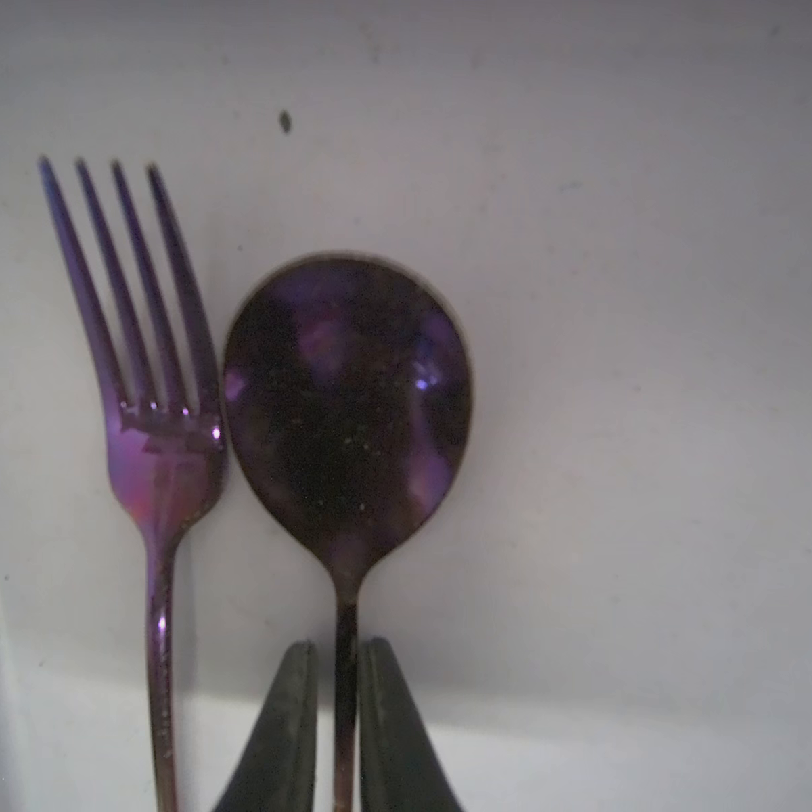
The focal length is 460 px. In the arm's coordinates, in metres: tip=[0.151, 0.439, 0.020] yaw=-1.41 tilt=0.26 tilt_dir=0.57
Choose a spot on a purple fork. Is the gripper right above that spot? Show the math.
Purple fork: at (157, 435)
Going straight down, the gripper lands at: (346, 665)
Gap right in the image ≈ -0.036 m
Gap up in the image ≈ 0.046 m
Image right, in the arm's axes = (cos(yaw), sin(yaw)) = (cos(-1.41), sin(-1.41)) = (0.160, -0.987)
Image up, in the arm's axes = (-sin(yaw), cos(yaw)) = (0.987, 0.160)
Move = gap right × image right + gap up × image up = -0.036 × (0.160, -0.987) + 0.046 × (0.987, 0.160) = (0.040, 0.043) m
Target = tip + move = (0.151, 0.439) + (0.040, 0.043) = (0.191, 0.482) m
Distance to move = √(0.040² + 0.043²) = 0.059 m
Lined up (within 0.02 m)? 0.059 ≥ 0.02, so no
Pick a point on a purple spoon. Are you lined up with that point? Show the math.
Purple spoon: at (346, 407)
Going straight down, the gripper lands at: (346, 665)
Gap right in the image ≈ 0.000 m
Gap up in the image ≈ 0.054 m
Image right, in the arm's axes = (cos(yaw), sin(yaw)) = (cos(-1.41), sin(-1.41)) = (0.160, -0.987)
Image up, in the arm's axes = (-sin(yaw), cos(yaw)) = (0.987, 0.160)
Move = gap right × image right + gap up × image up = 0.000 × (0.160, -0.987) + 0.054 × (0.987, 0.160) = (0.053, 0.009) m
Target = tip + move = (0.151, 0.439) + (0.053, 0.009) = (0.204, 0.448) m
Distance to move = √(0.053² + 0.009²) = 0.054 m
Lined up (within 0.02 m)? 0.054 ≥ 0.02, so no
